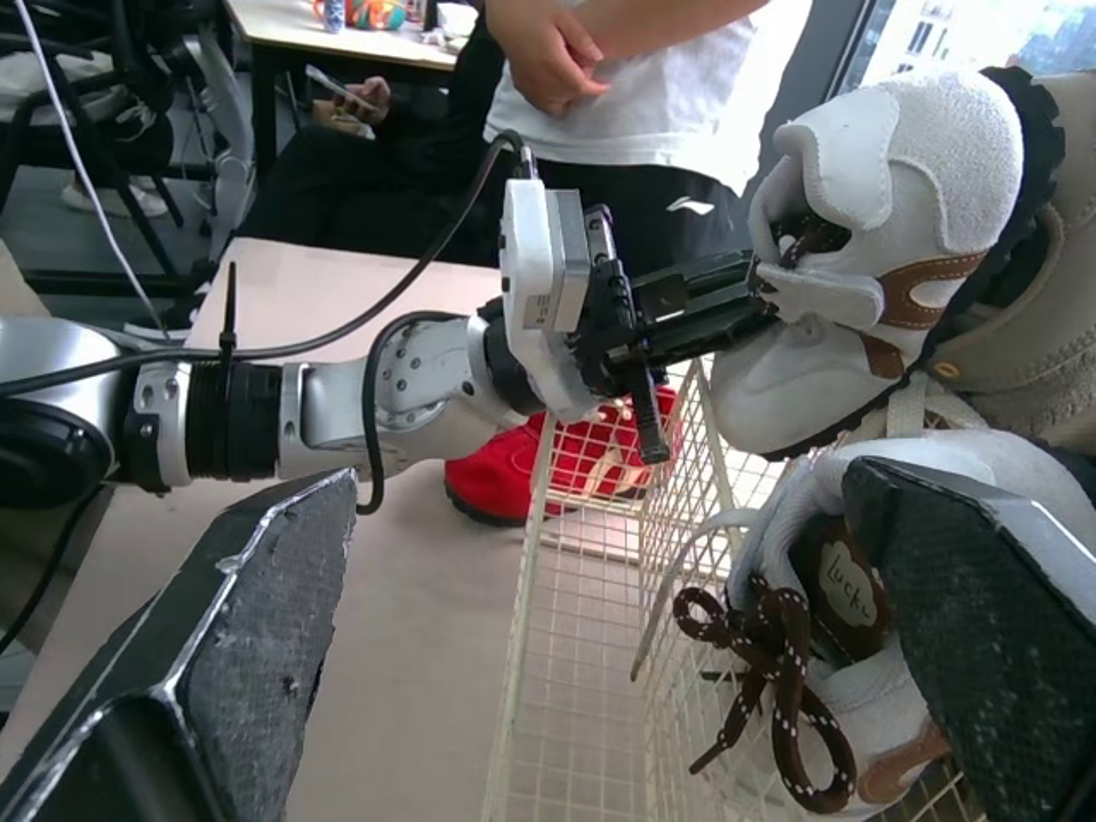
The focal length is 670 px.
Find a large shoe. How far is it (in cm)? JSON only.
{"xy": [887, 201], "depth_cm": 17.9}
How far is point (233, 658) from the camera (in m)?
0.065
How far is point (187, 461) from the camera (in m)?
0.301
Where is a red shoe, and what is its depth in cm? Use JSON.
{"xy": [488, 483], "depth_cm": 38.0}
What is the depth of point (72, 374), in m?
0.266
